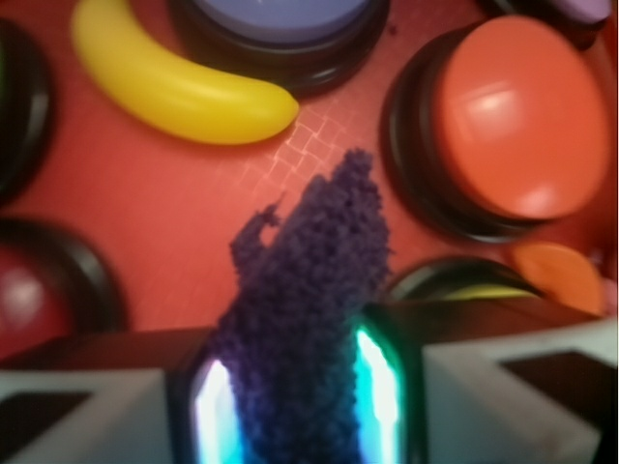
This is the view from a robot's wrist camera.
<question>Say the depth of the orange button at (508, 121).</question>
<answer>9.9 cm</answer>
<question>How much distance separates the camera from the spot at pixel (132, 154)?</question>
<answer>12.1 cm</answer>
<question>6 cm: is the spot at pixel (385, 188) farther than that from the camera?</question>
<answer>Yep</answer>
